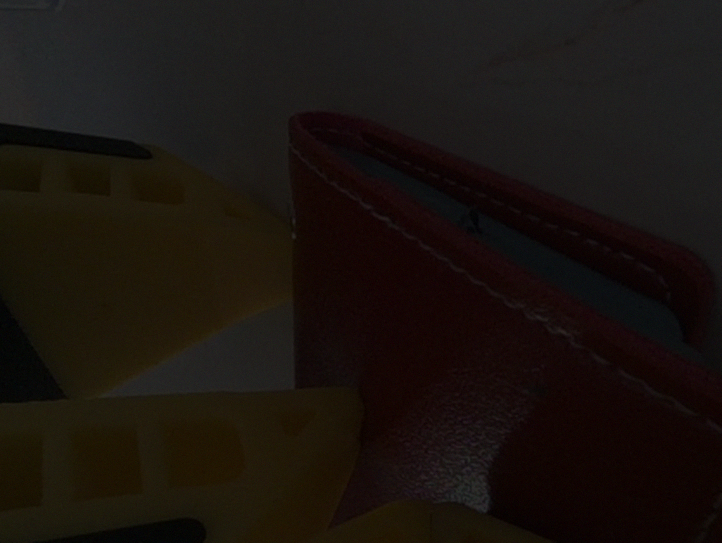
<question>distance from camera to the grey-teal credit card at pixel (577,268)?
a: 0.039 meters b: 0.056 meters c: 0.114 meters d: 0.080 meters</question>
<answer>d</answer>
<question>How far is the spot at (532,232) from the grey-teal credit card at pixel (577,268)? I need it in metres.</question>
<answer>0.009 meters.</answer>
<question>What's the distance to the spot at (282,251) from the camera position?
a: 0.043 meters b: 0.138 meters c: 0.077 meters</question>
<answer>b</answer>
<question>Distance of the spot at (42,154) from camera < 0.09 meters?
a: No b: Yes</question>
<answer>a</answer>
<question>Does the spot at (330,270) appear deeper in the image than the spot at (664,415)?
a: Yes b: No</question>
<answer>a</answer>
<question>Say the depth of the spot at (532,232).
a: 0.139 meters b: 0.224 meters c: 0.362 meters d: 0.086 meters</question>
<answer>d</answer>
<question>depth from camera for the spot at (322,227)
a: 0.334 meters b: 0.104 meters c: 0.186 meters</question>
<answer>b</answer>
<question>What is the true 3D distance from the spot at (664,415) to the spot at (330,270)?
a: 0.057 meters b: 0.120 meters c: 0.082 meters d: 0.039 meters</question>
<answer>a</answer>
